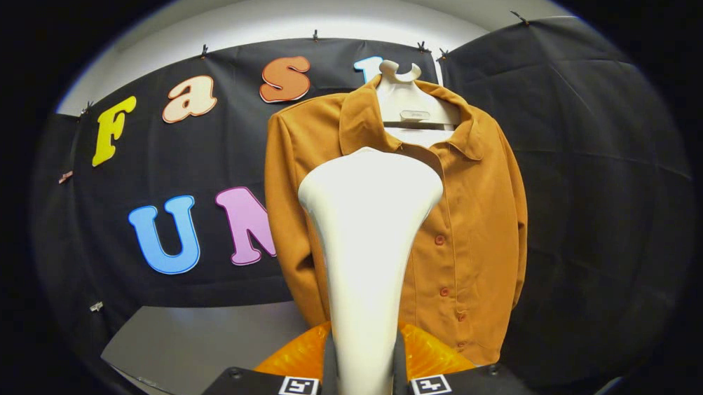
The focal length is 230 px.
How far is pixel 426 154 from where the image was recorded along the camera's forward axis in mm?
289

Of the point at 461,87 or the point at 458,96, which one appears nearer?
the point at 458,96

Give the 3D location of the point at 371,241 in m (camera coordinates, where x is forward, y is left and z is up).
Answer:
(0.105, -0.009, -0.023)

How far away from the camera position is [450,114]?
333 millimetres

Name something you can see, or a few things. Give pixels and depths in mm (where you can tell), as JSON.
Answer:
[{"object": "white garment steamer", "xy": [368, 242], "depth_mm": 105}, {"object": "white hanger", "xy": [403, 95]}, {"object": "mustard-brown button shirt", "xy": [473, 228], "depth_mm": 309}]

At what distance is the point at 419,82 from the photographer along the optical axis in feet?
1.12

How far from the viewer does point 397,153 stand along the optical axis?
290mm

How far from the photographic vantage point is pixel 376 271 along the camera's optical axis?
10.2 cm

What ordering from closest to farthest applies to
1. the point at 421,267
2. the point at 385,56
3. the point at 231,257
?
the point at 421,267, the point at 231,257, the point at 385,56

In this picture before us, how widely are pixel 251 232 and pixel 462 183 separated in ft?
2.33

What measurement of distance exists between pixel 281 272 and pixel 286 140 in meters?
0.68

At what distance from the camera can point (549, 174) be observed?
1.853 feet

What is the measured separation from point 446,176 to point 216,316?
0.52 metres

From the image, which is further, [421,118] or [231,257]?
[231,257]

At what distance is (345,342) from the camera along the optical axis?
0.306 feet

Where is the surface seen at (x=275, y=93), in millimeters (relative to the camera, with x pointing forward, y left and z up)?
(788, 303, 479)

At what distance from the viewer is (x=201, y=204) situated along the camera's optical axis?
2.303 feet

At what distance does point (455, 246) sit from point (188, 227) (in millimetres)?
840
